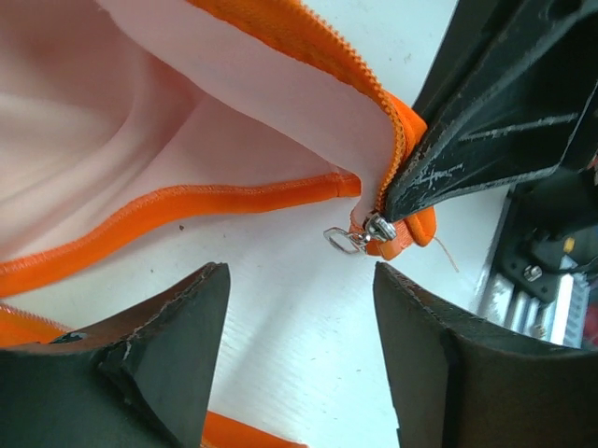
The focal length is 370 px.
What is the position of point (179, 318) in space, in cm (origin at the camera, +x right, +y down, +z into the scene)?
(-3.1, 2.3, 9.3)

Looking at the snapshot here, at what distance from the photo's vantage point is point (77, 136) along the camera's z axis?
0.819 feet

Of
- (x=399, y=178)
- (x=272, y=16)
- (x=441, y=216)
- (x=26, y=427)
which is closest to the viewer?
(x=26, y=427)

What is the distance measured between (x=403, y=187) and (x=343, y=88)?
3.9 centimetres

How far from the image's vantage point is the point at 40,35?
0.264 meters

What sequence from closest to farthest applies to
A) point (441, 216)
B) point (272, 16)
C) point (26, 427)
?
point (26, 427) < point (272, 16) < point (441, 216)

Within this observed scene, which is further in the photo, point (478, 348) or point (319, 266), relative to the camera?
point (319, 266)

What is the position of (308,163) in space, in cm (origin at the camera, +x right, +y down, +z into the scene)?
(0.8, -5.4, 30.8)

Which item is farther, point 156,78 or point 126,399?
point 156,78

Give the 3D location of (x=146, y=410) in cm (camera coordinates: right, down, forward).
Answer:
(-3.1, 3.7, 7.4)

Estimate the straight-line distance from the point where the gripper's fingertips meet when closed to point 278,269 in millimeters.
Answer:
122

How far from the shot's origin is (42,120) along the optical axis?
0.243 metres

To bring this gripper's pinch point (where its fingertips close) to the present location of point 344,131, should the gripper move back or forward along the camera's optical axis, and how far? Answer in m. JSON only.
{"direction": "back", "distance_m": 0.022}

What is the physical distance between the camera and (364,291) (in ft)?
0.944

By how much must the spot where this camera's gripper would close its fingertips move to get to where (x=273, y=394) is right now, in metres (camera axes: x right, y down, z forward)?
(-0.017, 0.092, 0.090)

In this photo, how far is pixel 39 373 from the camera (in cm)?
4.7

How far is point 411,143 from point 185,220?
179mm

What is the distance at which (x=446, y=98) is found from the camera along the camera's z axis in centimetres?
12.8

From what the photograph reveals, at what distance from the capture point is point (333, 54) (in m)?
0.107

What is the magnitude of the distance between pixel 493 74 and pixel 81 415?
5.50 inches

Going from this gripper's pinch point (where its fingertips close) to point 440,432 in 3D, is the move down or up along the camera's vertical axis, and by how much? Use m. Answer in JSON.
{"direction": "down", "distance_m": 0.026}

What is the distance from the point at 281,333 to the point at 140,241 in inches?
4.49

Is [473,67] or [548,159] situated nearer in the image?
[473,67]

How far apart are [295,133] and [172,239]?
0.475ft

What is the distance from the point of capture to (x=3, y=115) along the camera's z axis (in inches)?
9.01

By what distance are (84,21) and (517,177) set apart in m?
0.319

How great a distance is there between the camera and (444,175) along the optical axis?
13.5 centimetres
